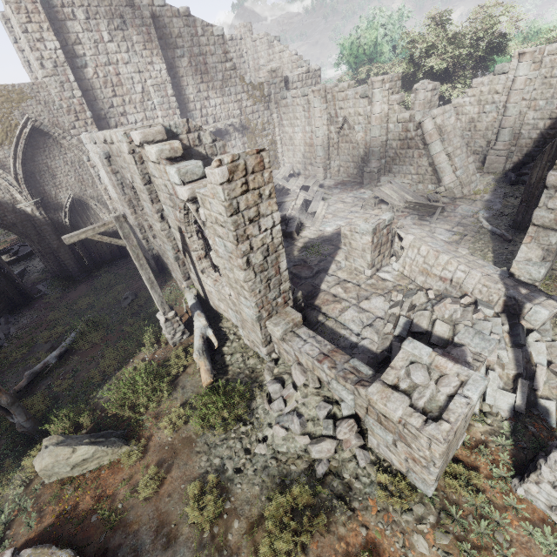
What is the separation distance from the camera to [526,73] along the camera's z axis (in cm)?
1467

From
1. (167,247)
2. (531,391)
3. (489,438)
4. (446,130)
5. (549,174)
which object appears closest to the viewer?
(489,438)

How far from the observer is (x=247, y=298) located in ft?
23.5

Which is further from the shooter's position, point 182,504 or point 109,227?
point 109,227

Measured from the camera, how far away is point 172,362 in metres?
8.93

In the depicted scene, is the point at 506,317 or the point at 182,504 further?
the point at 506,317

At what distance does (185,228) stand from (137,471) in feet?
22.4

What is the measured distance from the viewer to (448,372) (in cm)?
473

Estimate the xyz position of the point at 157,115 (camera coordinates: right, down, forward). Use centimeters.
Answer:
(-770, -1035, 1767)

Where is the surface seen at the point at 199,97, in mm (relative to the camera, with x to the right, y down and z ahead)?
(-5351, -12329, 18922)

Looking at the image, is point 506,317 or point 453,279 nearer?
point 506,317

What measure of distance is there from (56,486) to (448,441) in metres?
8.51

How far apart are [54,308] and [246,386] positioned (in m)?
13.2

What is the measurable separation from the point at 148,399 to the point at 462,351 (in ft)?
27.1

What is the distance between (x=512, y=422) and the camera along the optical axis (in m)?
5.75

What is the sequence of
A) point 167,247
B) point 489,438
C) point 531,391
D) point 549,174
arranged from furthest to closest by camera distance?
point 167,247
point 549,174
point 531,391
point 489,438

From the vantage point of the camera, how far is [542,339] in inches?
278

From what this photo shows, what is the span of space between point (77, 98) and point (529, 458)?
73.2ft

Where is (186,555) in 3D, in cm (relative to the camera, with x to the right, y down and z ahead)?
(-164, 495, 497)

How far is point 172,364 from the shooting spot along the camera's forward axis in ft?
28.8

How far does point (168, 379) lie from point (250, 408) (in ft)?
9.43

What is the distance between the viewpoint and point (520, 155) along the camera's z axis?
16672 millimetres

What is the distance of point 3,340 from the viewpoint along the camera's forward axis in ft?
42.5
